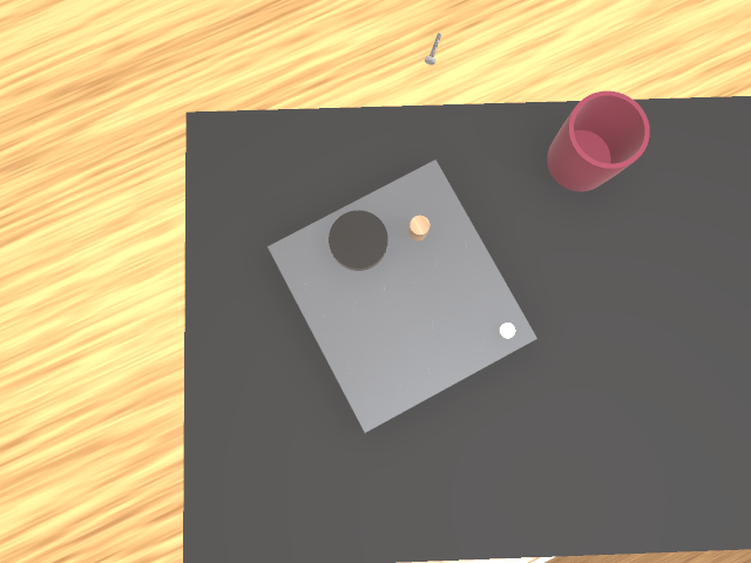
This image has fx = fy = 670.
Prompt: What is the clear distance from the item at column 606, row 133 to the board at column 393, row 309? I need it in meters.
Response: 0.085

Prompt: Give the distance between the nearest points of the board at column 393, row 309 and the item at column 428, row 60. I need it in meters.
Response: 0.092

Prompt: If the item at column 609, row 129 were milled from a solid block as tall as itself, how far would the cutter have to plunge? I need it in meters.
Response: 0.067

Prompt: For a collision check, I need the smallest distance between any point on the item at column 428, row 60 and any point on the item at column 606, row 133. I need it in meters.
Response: 0.124

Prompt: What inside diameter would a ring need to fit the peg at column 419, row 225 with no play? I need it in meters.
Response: 0.016

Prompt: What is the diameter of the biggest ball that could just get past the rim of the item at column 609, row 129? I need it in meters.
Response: 0.054

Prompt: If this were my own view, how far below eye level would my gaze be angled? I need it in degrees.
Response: 82

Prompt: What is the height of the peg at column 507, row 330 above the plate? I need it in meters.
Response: 0.006

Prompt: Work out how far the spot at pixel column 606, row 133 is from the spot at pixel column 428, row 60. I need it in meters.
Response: 0.165

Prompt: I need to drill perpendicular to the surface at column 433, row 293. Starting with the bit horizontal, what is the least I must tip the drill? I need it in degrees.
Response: 90

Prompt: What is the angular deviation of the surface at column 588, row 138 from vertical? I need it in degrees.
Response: 89

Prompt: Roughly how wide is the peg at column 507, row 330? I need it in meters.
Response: 0.013

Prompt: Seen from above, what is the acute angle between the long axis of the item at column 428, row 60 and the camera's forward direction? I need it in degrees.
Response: 16

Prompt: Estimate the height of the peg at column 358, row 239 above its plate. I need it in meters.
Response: 0.012

